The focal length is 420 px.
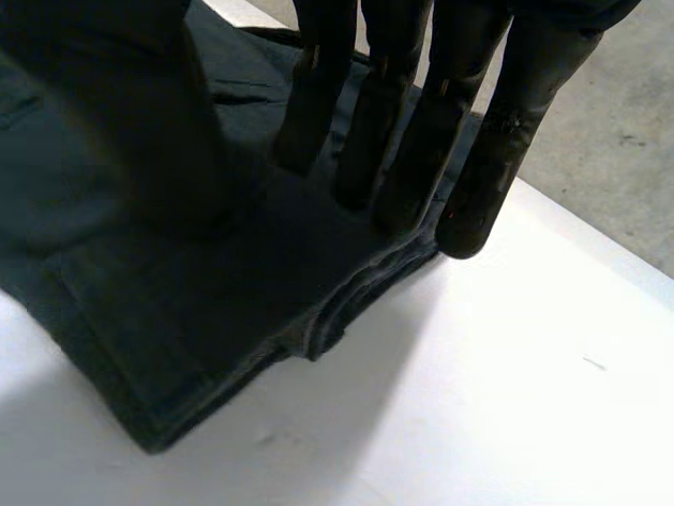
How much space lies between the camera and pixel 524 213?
41.4 cm

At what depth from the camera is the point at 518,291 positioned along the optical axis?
0.827 ft

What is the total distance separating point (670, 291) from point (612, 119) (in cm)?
21.1

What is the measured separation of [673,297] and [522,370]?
37.6cm

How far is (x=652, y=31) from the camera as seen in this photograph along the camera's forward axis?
1.534ft

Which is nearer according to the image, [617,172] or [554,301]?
[554,301]

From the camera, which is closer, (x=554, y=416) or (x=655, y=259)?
(x=554, y=416)

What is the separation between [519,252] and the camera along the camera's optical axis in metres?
0.309

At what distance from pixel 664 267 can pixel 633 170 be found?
131 mm

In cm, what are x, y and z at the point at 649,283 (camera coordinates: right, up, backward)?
(33.0, -3.2, -44.6)

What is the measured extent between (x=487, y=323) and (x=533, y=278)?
9.5 centimetres

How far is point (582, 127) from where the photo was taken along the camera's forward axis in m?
0.525

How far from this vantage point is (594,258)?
15.97 inches

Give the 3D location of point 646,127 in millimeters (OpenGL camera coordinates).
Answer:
(367, 149, -498)

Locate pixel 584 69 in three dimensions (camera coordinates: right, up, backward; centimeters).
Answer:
(29.7, 22.1, -50.4)

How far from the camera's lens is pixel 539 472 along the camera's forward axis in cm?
15.1

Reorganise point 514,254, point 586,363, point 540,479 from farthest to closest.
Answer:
point 514,254 → point 586,363 → point 540,479

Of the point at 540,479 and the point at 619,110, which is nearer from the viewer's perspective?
the point at 540,479

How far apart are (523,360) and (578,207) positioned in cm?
44.1

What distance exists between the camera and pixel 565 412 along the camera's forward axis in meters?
0.181

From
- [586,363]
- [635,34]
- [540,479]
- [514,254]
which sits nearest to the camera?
[540,479]

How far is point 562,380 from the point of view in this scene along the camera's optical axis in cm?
19.9

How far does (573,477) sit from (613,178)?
488mm
